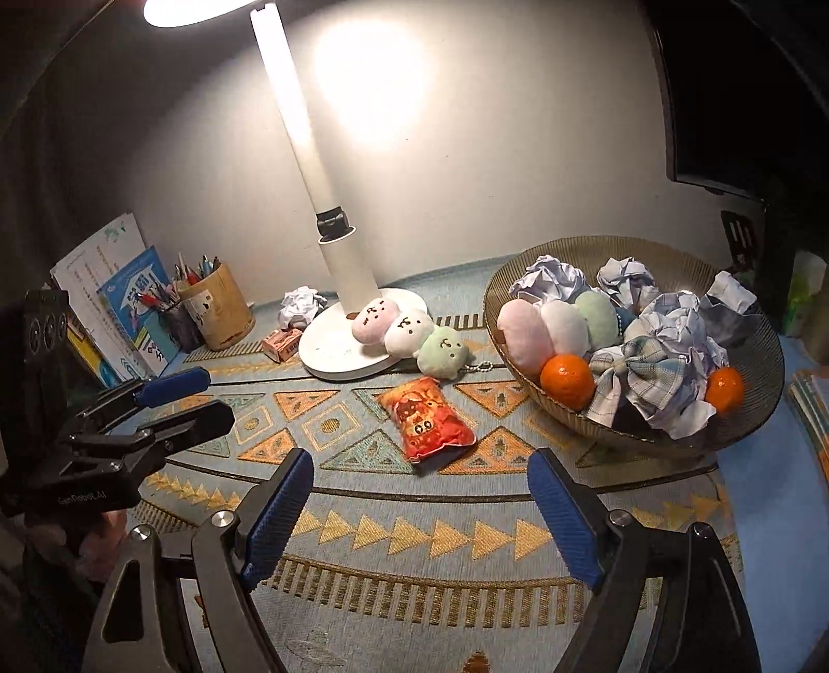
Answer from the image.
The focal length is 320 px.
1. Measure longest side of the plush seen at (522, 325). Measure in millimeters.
Approx. 54 mm.
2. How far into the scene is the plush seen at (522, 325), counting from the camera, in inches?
Approx. 8.1 in.
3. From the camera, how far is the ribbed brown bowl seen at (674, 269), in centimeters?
Approx. 25.2 cm.
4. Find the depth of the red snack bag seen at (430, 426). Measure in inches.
Approx. 9.0 in.
